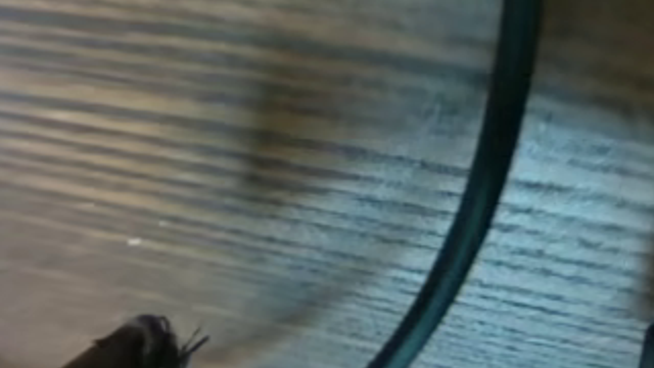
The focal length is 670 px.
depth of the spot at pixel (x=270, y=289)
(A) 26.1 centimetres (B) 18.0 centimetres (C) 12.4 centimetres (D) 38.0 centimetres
C

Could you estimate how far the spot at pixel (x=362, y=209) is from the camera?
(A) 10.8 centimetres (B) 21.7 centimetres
A

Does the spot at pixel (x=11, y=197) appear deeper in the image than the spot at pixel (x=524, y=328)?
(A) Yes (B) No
A

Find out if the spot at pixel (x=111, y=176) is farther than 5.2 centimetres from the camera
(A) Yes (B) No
A

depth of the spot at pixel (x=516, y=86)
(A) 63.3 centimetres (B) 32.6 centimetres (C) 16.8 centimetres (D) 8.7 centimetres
D

